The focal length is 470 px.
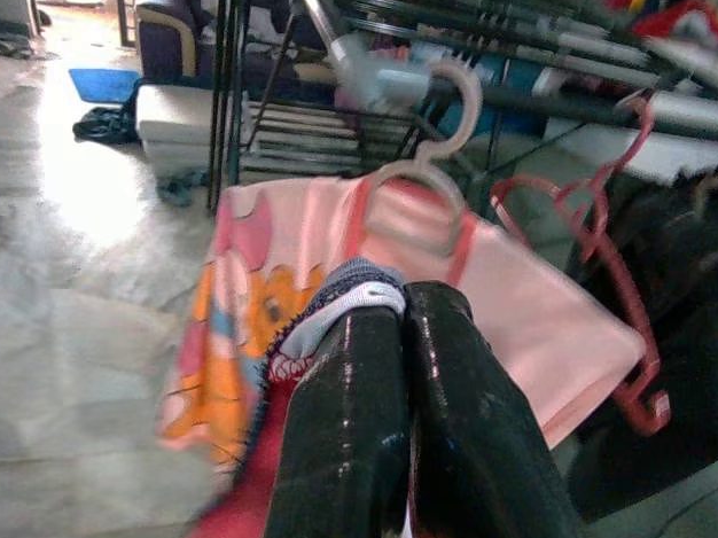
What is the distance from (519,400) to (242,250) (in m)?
0.443

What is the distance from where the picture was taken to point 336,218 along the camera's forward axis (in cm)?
41.0

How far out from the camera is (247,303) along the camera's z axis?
49.9 centimetres

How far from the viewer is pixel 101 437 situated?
2.775 feet

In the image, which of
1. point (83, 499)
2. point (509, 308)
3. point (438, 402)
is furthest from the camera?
point (83, 499)

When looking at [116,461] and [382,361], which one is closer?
[382,361]

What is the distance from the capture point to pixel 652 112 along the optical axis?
0.404m

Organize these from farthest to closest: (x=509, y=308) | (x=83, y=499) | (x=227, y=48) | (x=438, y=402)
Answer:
1. (x=227, y=48)
2. (x=83, y=499)
3. (x=509, y=308)
4. (x=438, y=402)

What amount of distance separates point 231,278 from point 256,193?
0.103 metres

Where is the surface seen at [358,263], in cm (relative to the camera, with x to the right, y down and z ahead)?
(0.0, -0.1, 9.3)

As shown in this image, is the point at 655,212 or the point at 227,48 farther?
the point at 227,48

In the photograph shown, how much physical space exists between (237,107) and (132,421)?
633 millimetres

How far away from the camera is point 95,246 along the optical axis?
1212 millimetres

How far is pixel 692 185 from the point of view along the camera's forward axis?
49.8 centimetres

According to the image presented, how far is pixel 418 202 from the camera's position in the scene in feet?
1.236

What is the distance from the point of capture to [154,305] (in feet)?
3.635

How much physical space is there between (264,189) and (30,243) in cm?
101.8

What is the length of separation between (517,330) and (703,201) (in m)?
0.286

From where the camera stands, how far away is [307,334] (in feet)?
0.277

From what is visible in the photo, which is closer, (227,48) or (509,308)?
(509,308)

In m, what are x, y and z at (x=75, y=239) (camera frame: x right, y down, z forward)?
(-0.743, -0.078, 1.210)

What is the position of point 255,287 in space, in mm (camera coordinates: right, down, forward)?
(-108, 19, 485)

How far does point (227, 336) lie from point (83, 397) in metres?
0.550
